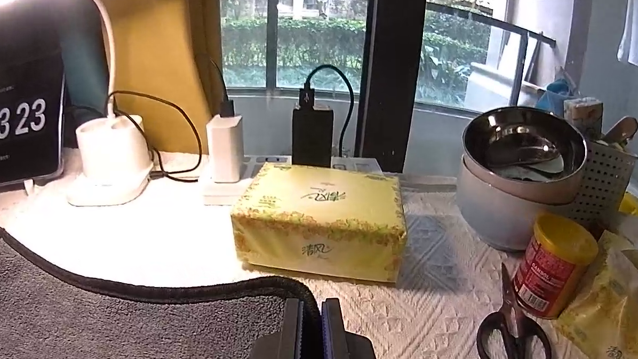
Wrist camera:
1. The tissue box at (319,224) stays put; if you carried the scissors there, would you move it right or left across the image?
a) right b) left
b) left
2. In the frame, which way do you look from the scissors to find the tissue box at (319,224): down or up?
a) down b) up
b) up
3. Is the tissue box at (319,224) less than 3 inches wide?
a) No b) Yes
a) No
